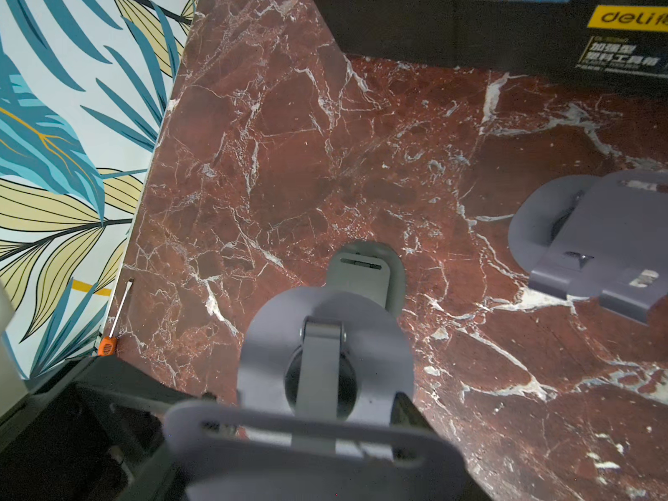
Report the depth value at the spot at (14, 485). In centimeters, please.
Looks like 9.8 cm.
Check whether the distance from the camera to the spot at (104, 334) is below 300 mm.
No.
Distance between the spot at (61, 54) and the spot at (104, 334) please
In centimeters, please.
It comes to 41.4 cm.
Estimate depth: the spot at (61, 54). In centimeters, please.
The camera is 35.7 cm from the spot at (61, 54).
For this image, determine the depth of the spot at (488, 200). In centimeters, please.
Depth: 26.4 cm.
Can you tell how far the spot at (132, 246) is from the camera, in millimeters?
It's 449 mm away.
